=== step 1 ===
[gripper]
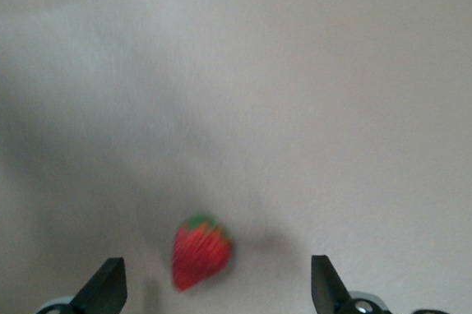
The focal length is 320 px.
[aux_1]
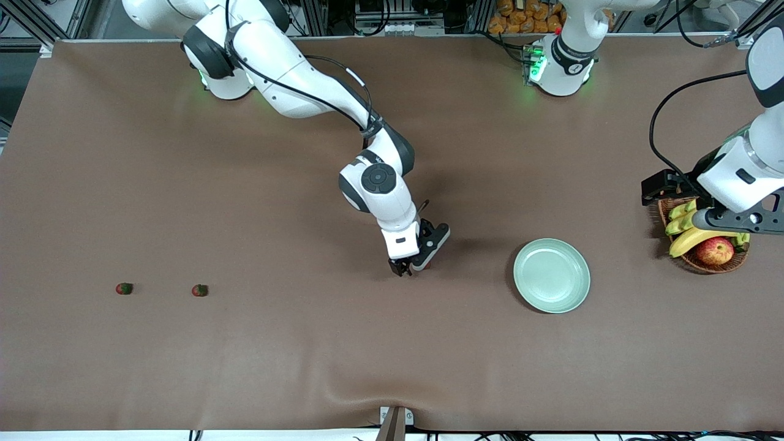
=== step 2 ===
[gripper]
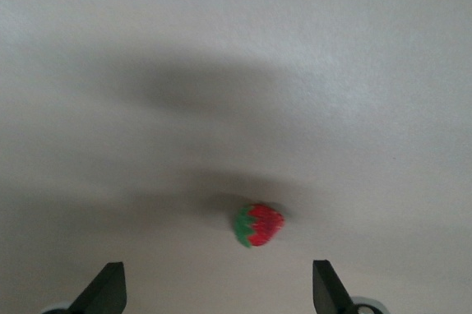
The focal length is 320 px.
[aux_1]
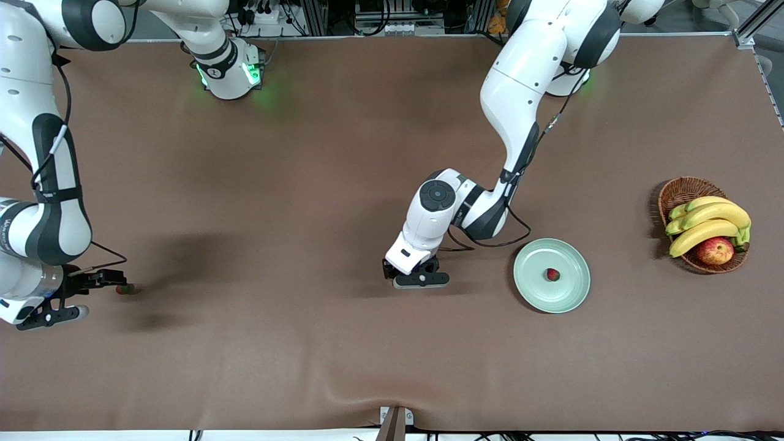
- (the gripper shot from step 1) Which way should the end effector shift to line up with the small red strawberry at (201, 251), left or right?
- Left.
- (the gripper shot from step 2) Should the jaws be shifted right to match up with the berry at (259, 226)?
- Yep.
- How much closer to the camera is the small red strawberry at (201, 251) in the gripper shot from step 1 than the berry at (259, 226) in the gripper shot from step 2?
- 45 mm.
